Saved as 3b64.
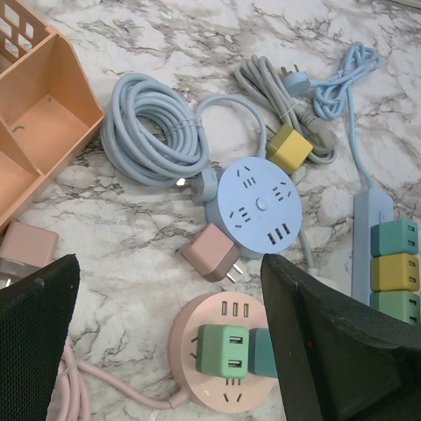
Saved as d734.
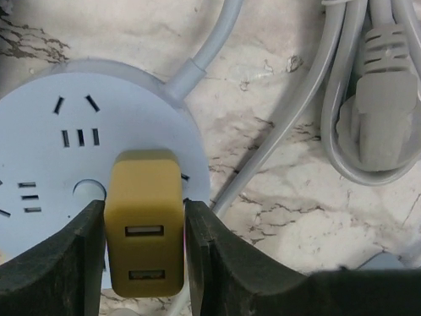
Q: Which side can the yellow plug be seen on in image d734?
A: left
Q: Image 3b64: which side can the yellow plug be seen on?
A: right
